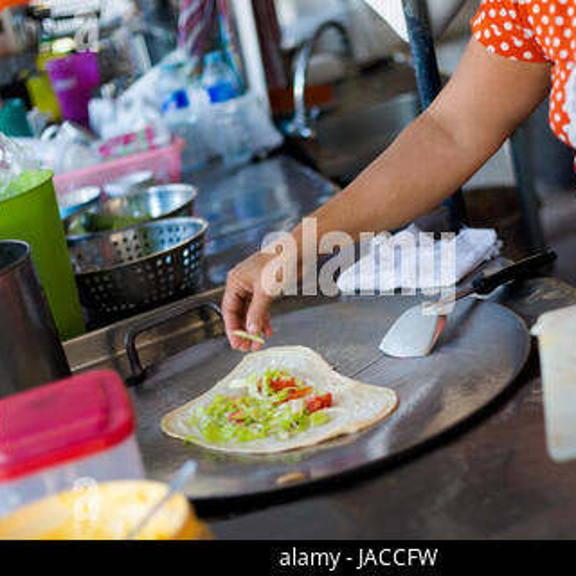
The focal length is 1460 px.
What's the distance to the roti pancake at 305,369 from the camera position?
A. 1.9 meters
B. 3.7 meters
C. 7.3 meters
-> A
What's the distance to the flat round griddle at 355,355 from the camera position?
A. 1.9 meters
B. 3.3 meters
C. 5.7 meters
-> A
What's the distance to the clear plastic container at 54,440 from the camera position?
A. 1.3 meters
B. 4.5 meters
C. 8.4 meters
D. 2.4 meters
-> A
